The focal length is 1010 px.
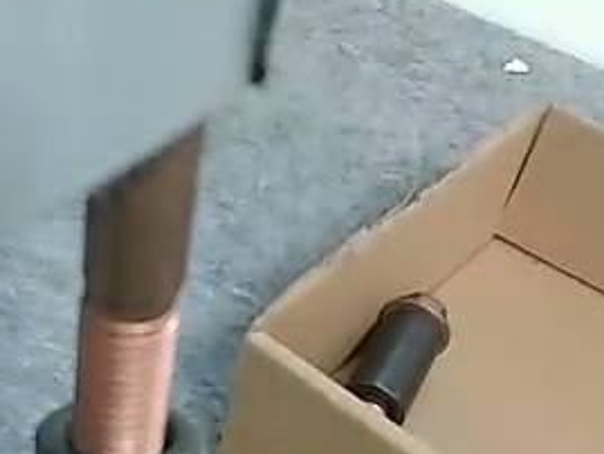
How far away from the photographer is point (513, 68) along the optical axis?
1.520ft

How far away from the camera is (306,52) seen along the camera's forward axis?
0.44m

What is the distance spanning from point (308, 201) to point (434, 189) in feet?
0.26

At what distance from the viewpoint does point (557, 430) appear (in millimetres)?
293

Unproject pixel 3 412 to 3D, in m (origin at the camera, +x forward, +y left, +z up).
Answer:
(0.259, 0.079, -0.049)

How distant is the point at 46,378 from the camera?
0.27 m

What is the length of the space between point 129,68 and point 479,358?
0.820 ft

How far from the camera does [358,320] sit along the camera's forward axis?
0.29 m

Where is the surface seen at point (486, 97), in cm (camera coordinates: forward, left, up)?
(43.9, -7.5, 5.2)

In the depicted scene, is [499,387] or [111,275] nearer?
[111,275]

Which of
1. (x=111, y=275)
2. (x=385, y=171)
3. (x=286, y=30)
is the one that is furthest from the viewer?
(x=286, y=30)

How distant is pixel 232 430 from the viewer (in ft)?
0.80

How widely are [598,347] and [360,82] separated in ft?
0.52

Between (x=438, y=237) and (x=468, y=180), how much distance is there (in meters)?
0.02

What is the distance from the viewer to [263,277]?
1.063ft

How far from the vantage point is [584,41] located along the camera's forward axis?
18.80 inches

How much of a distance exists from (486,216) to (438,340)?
0.06m

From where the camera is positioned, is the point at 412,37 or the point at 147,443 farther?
the point at 412,37

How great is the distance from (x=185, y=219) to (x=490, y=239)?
0.27 meters

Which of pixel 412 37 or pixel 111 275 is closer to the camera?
pixel 111 275

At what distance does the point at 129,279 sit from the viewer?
0.09m

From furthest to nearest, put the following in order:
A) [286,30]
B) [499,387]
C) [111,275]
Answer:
[286,30] → [499,387] → [111,275]

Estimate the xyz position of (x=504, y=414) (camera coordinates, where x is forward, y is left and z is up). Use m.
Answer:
(0.293, -0.057, -0.053)
